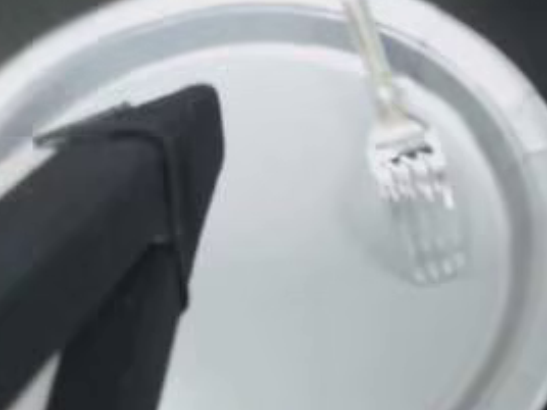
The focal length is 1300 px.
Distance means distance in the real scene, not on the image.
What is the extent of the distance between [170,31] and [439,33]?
110 millimetres

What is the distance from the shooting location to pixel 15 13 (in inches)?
22.48

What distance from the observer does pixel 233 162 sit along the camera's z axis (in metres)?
0.510

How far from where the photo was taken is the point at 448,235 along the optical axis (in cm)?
48.1

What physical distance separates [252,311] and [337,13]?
0.442ft

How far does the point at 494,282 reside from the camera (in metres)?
0.468

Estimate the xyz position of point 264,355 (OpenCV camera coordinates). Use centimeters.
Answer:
(-0.3, 5.3, 46.2)

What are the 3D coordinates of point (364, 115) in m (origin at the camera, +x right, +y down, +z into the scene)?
(0.036, -0.036, 0.517)

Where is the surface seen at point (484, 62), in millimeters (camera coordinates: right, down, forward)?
(83, -57, 510)

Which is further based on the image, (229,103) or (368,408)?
(229,103)

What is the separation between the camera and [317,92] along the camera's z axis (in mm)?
525

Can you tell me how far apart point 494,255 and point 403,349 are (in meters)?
0.051

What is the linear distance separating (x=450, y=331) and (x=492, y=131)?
0.285ft

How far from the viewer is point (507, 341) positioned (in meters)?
0.451

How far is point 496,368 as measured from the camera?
44.5 centimetres

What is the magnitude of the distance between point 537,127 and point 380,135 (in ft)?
0.201

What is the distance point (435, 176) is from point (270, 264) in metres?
0.072

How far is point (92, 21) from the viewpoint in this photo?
53.9 centimetres

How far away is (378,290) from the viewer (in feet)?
1.544
